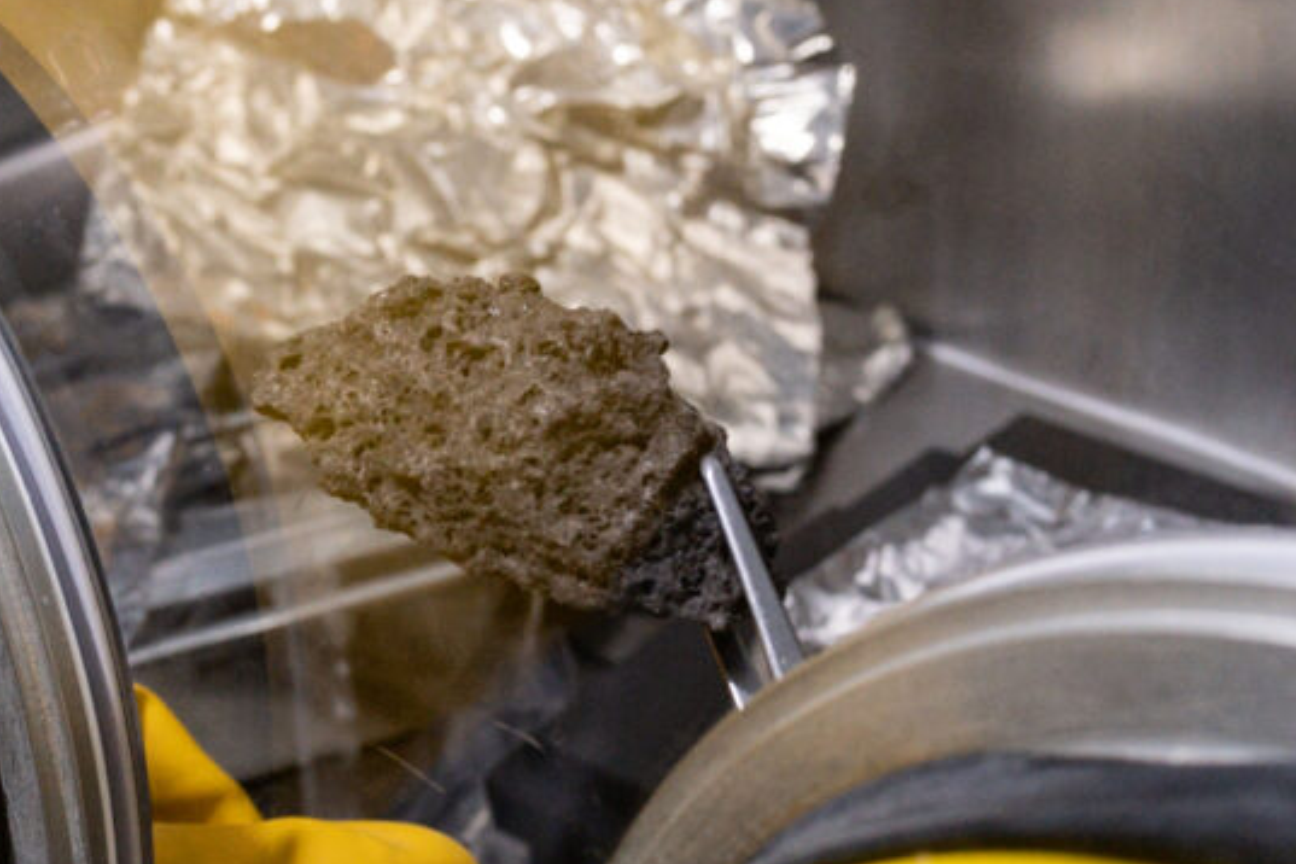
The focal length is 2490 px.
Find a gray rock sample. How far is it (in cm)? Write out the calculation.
Pixel: (515, 440)
Opposite edges: (298, 336), (766, 539)
Apparent size = sqrt((766 - 298)^2 + (539 - 336)^2) = 510 px
True size: about 8.8 cm
Depth = focal length * true size / apparent size = 2490 * 8.8 / 510 = 43.0 cm
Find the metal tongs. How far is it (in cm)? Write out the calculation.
Pixel: (759, 606)
Opposite edges: (720, 457), (763, 686)
Apparent size = sqrt((763 - 720)^2 + (686 - 457)^2) = 233 px
True size: about 4.0 cm
Depth = focal length * true size / apparent size = 2490 * 4.0 / 233 = 42.7 cm
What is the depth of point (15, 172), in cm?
49.4
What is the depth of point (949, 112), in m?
0.738
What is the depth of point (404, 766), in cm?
48.0
